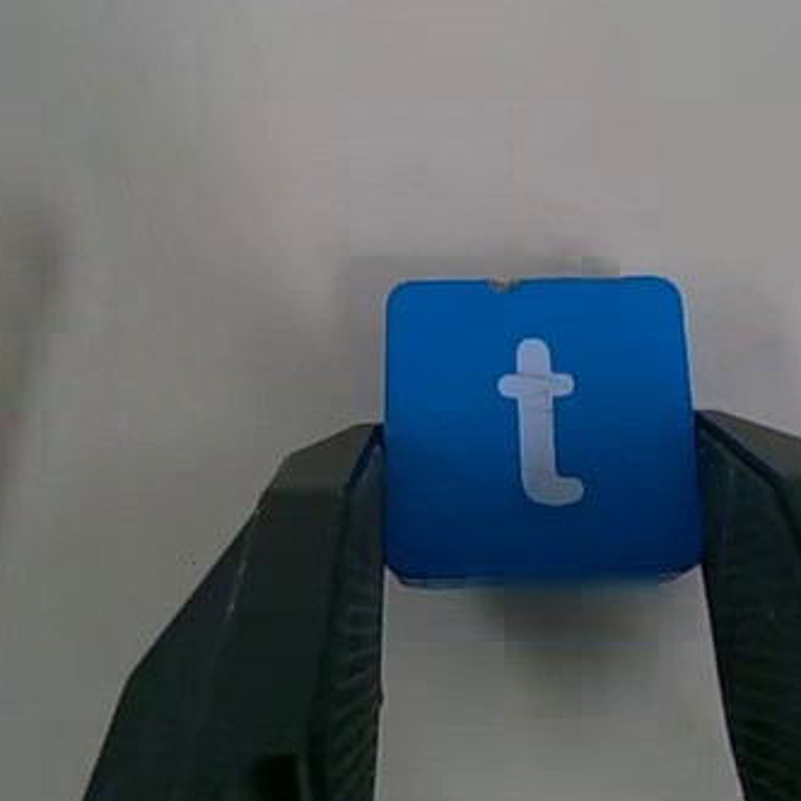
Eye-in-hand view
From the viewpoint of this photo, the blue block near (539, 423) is 10 centimetres away.
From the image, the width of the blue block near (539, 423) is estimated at 3 centimetres.
